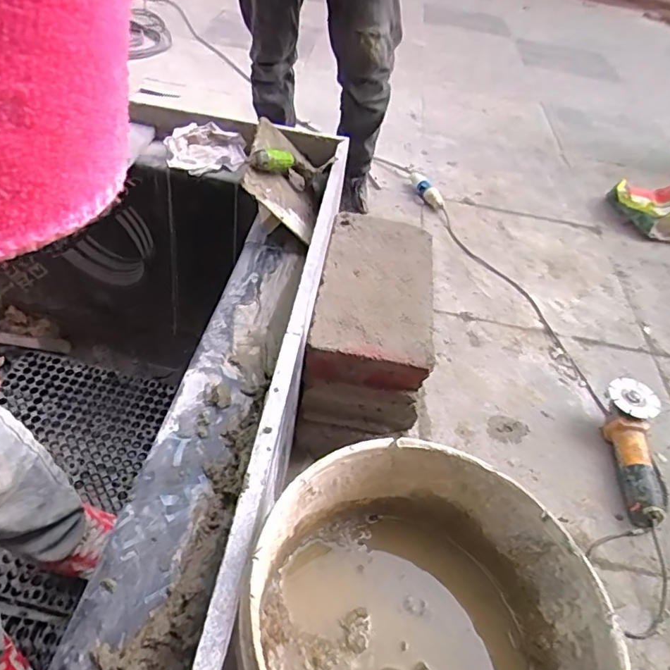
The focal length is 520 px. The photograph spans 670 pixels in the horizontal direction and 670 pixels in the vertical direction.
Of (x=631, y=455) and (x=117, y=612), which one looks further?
(x=631, y=455)

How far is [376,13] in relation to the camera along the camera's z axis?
1101 mm

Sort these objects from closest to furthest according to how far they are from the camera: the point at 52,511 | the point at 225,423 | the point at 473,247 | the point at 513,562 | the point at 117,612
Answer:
1. the point at 117,612
2. the point at 513,562
3. the point at 225,423
4. the point at 52,511
5. the point at 473,247

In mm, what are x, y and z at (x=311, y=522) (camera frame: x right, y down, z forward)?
(-26, 198, 542)

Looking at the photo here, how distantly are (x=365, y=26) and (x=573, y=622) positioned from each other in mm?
1111

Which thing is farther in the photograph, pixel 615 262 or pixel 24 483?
pixel 615 262

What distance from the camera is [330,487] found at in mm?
516

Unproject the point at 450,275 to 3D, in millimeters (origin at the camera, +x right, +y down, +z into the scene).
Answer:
(322, -167, 1455)

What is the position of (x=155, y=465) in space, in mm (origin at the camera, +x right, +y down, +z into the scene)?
(-196, 142, 556)

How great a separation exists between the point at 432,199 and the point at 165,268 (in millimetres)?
908

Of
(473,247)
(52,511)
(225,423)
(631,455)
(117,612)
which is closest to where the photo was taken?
(117,612)

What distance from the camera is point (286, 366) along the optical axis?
590 mm

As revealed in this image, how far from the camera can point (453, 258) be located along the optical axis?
1517mm

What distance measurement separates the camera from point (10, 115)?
0.09m

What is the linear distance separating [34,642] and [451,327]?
105.8 cm

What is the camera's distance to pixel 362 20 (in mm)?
1094

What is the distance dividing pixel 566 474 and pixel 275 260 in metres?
0.71

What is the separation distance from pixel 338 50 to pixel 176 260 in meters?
0.60

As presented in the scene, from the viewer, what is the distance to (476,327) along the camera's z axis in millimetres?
1341

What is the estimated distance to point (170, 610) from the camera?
0.45 m

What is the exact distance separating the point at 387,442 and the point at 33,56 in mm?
462

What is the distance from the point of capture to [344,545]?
56.3cm

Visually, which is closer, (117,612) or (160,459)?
(117,612)
